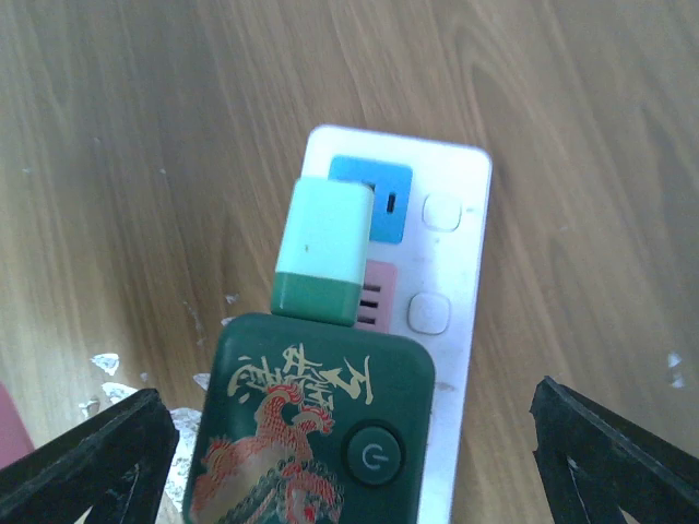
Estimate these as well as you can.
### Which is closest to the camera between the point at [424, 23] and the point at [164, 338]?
the point at [164, 338]

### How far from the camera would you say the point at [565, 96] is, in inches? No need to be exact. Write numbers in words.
nine inches

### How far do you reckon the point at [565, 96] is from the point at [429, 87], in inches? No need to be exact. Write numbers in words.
three inches

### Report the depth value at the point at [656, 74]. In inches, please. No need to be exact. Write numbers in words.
nine inches

